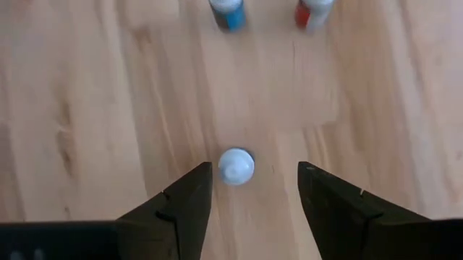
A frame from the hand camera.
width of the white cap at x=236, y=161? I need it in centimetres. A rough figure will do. 2
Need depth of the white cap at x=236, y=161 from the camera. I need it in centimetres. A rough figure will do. 12
